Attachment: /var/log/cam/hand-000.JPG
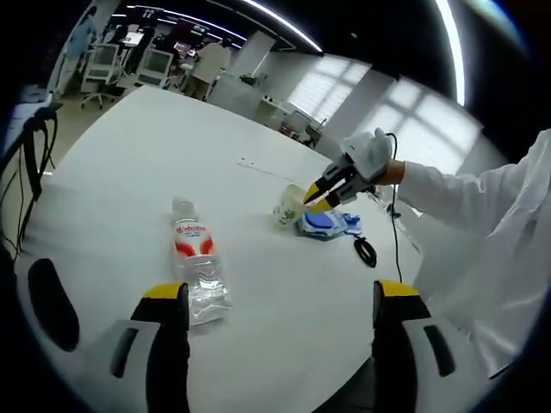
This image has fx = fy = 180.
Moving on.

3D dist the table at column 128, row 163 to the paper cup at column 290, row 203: 0.34 m
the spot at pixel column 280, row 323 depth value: 0.22 m
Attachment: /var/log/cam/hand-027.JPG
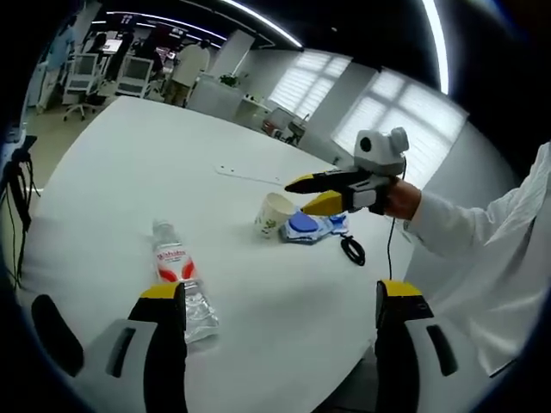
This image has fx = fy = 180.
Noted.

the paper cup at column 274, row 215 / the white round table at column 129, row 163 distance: 0.36 m
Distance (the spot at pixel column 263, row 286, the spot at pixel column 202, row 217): 0.17 m
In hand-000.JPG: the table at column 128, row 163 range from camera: 0.25 m
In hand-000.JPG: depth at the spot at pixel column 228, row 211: 0.34 m
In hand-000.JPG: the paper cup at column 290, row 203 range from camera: 0.36 m
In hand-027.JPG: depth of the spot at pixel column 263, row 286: 0.29 m
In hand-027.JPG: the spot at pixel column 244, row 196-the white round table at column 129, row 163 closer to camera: The white round table at column 129, row 163
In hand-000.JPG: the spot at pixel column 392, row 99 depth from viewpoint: 2.23 m
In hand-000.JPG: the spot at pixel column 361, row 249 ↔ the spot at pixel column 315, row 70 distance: 4.74 m
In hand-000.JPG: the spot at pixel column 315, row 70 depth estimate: 3.62 m
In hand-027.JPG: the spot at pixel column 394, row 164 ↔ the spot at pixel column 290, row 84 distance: 4.48 m
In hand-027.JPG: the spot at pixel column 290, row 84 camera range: 3.69 m
